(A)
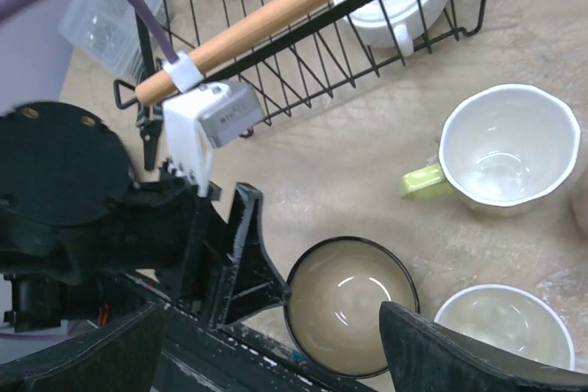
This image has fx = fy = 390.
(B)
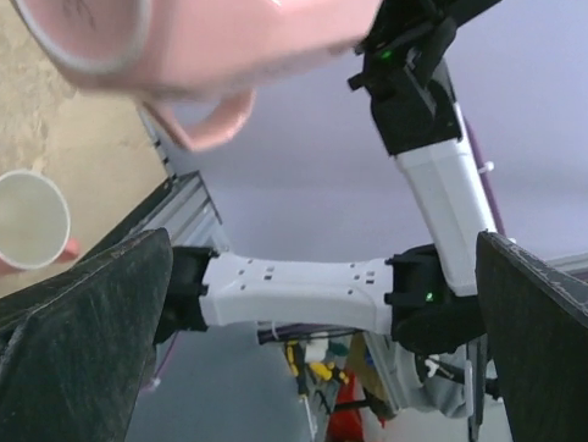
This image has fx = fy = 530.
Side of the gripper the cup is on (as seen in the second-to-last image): right
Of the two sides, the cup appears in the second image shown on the left.
